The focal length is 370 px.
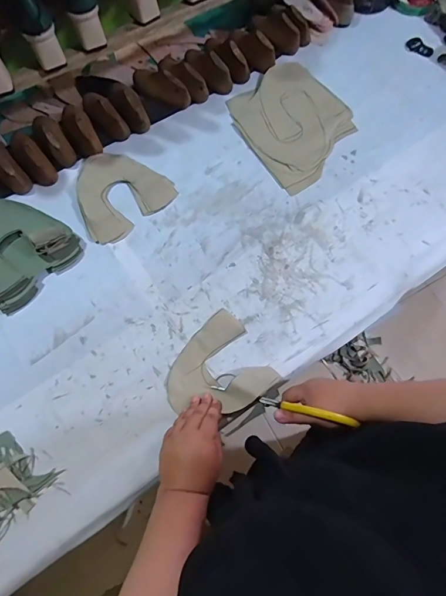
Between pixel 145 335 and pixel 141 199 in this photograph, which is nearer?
pixel 145 335

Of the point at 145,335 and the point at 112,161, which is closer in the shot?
the point at 145,335

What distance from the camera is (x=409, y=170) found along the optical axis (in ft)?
2.303

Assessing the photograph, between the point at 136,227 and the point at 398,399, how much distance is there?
1.653ft

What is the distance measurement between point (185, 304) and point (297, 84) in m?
0.533

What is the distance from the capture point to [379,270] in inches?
25.29

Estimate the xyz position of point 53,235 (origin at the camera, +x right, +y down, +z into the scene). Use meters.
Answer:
(-0.284, -0.104, 0.615)

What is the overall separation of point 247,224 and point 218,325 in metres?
0.204

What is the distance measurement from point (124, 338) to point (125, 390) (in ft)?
0.273

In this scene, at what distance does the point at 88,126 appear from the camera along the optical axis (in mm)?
711

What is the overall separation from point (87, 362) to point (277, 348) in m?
0.307

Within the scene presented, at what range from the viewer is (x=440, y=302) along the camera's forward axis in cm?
142.6

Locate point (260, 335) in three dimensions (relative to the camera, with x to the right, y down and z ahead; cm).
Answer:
(6.1, 6.1, 60.5)

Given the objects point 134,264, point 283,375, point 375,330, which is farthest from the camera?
point 375,330

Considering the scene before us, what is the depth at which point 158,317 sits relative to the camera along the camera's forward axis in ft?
2.024

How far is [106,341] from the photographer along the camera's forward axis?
0.604 m

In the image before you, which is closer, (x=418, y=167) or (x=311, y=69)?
(x=418, y=167)

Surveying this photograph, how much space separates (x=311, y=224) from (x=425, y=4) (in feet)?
2.121

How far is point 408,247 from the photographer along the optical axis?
65.7cm

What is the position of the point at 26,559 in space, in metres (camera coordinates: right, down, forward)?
(-0.262, 0.349, 0.491)

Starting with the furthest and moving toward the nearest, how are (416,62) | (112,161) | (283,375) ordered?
1. (416,62)
2. (112,161)
3. (283,375)

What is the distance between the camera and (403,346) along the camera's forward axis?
4.574ft

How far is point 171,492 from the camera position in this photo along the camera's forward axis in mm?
462
